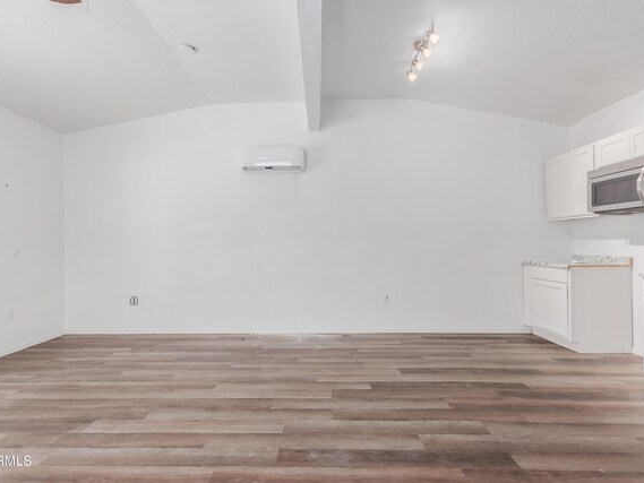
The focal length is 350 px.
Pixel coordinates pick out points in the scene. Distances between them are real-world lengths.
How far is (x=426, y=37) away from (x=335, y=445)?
3.06 meters

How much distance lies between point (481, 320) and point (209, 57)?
4.16m

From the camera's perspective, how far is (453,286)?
4294mm

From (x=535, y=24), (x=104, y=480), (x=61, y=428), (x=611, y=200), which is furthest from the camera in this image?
(x=611, y=200)

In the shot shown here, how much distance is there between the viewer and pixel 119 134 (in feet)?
14.2

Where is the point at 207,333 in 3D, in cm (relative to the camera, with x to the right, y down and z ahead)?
(-143, 114, 426)

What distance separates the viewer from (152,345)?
12.5ft

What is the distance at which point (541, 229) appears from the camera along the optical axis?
429 centimetres

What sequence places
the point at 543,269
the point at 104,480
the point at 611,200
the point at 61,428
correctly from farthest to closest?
1. the point at 543,269
2. the point at 611,200
3. the point at 61,428
4. the point at 104,480

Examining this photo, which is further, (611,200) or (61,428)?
(611,200)

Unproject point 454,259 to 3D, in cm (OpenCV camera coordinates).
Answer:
(162, 22, 431)

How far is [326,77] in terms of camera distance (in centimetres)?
372

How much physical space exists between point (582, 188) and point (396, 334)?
8.30 feet

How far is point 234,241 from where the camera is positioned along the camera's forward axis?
14.2 feet

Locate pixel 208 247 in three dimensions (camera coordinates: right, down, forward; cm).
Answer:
(-143, 7, 432)

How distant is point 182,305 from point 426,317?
9.93 ft

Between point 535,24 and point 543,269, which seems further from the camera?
point 543,269

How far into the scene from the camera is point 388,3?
8.34 feet

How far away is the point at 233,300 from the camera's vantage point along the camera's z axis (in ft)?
14.1

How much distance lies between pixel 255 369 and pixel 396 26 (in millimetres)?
3121

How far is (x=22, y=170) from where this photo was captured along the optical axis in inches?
146

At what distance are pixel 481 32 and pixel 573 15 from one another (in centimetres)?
59

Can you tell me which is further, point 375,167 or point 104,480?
point 375,167
